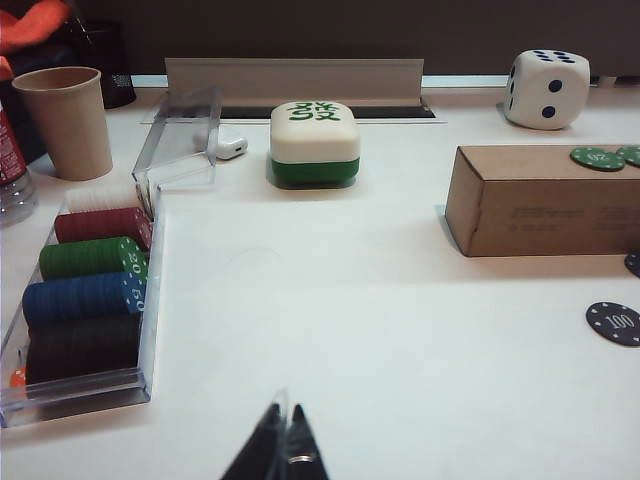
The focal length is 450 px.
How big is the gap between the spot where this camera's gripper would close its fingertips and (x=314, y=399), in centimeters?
16.5

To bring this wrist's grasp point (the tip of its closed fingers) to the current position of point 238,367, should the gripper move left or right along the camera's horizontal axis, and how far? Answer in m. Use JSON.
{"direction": "left", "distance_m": 0.044}

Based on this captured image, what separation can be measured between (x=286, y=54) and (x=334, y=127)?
313 millimetres

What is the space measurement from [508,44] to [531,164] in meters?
0.432

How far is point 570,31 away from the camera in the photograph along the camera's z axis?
0.682 meters

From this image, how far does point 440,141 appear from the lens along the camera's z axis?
554mm

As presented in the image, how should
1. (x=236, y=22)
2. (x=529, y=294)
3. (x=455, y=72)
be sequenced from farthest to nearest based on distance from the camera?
(x=455, y=72) > (x=236, y=22) > (x=529, y=294)

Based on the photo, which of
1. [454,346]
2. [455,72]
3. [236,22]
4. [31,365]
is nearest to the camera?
[31,365]

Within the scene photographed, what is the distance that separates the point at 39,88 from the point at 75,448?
35.4cm

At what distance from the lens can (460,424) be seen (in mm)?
240

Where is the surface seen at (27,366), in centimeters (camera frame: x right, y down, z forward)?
(-14.9, 6.2, 22.6)

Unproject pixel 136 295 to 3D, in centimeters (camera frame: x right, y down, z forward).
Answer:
(-11.8, 3.3, 28.0)

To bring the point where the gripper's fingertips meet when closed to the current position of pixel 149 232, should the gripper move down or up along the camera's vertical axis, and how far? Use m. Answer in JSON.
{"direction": "up", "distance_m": 0.045}

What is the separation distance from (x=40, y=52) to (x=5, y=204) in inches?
8.67

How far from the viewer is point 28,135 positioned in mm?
470

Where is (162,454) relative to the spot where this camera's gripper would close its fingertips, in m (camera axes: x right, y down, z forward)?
(-0.073, 0.068, 0.131)

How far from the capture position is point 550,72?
0.550 m

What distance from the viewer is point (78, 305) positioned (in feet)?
0.846

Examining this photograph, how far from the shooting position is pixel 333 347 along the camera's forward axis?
282 mm

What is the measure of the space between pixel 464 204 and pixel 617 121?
40.6 centimetres

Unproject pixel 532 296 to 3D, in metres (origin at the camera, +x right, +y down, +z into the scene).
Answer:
(0.145, 0.039, 0.323)

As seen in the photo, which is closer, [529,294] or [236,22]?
[529,294]

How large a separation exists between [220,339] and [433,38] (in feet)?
1.895

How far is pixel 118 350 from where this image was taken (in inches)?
9.26

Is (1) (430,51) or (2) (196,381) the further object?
(1) (430,51)

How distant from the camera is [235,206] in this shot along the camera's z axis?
0.421m
